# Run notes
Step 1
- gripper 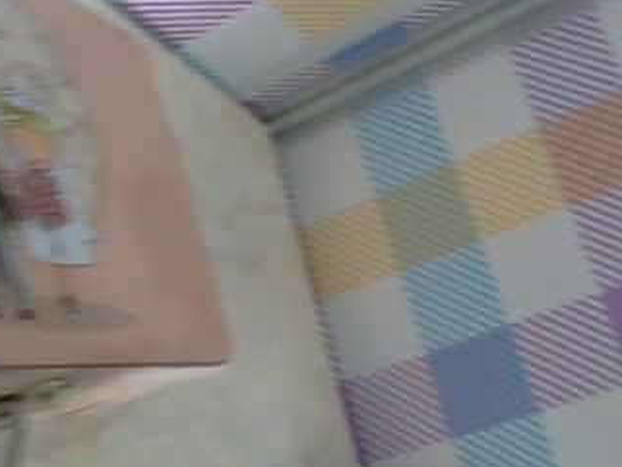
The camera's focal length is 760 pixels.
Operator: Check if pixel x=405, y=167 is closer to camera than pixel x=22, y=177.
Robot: Nope.
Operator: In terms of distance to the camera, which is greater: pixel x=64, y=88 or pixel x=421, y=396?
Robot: pixel x=421, y=396
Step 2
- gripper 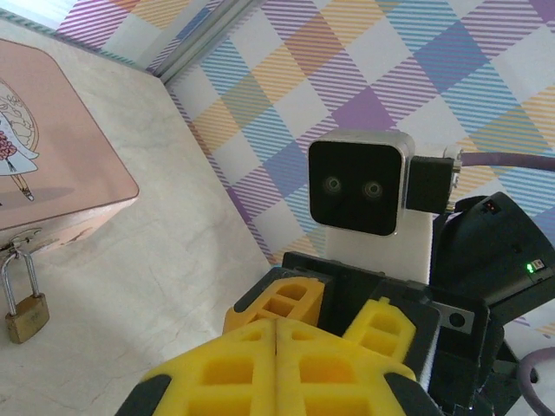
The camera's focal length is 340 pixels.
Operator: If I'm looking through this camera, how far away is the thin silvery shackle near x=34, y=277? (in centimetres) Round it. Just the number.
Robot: 26
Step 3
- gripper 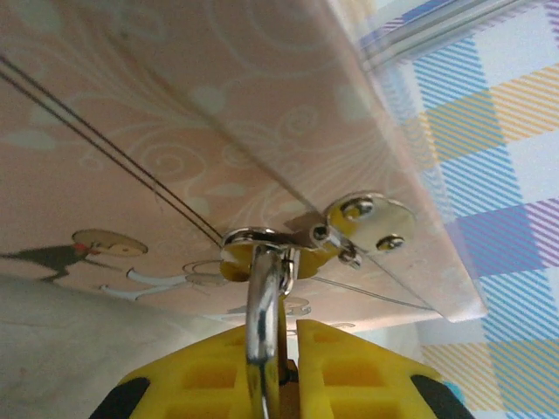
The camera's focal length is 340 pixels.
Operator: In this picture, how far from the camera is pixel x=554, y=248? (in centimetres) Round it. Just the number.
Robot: 44
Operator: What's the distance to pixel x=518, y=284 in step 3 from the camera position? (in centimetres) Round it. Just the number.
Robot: 46
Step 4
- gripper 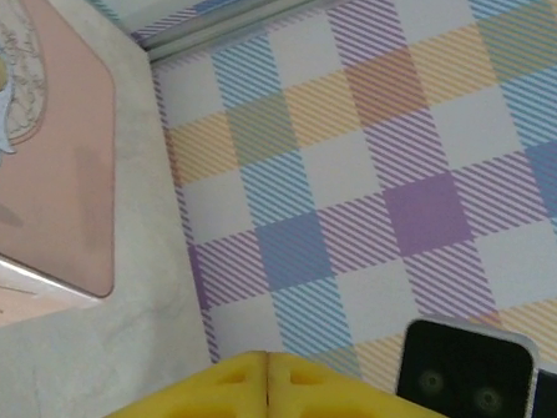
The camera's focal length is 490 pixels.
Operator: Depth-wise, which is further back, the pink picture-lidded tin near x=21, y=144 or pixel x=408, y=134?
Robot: pixel x=408, y=134
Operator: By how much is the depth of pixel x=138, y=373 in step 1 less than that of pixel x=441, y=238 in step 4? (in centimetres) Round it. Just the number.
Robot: 31
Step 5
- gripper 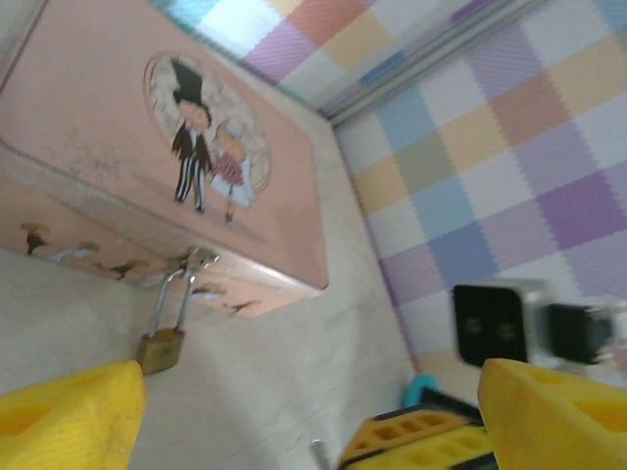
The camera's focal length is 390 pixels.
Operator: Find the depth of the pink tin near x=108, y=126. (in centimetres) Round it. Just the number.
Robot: 20
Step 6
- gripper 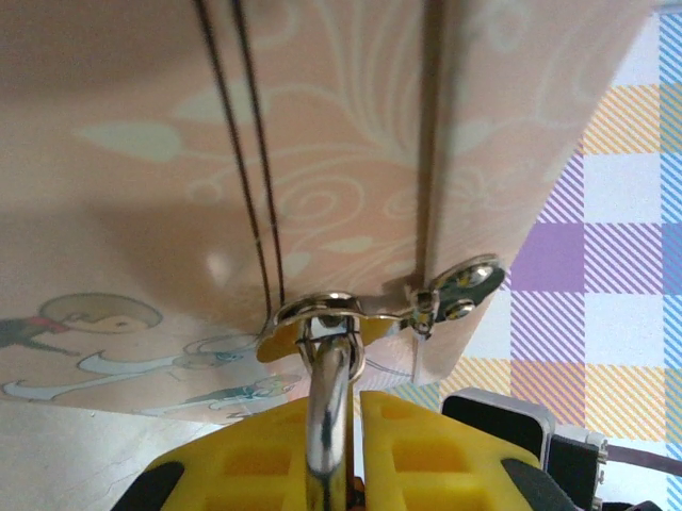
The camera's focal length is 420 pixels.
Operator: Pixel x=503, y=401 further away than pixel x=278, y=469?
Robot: Yep.
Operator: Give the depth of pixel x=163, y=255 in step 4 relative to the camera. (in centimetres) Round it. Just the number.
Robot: 55
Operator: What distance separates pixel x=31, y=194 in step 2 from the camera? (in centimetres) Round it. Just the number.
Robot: 24
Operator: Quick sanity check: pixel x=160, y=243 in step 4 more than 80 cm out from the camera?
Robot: Nope.
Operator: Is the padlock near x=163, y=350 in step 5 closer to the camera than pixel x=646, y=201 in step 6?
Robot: Yep.
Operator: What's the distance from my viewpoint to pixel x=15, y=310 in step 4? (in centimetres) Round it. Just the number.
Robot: 26
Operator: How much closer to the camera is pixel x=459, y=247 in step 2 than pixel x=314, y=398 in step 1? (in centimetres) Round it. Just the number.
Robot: 45
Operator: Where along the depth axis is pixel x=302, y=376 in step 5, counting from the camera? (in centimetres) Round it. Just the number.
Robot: 38
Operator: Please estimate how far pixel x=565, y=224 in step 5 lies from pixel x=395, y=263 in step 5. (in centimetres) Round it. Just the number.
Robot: 27
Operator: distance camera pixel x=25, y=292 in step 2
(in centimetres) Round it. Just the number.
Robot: 28
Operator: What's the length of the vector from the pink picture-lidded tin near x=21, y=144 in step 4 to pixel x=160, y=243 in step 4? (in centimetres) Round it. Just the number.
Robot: 32
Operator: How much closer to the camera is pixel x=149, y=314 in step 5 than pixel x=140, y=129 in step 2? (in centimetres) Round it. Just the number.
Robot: 28
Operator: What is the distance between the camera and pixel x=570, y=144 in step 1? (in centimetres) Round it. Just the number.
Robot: 73
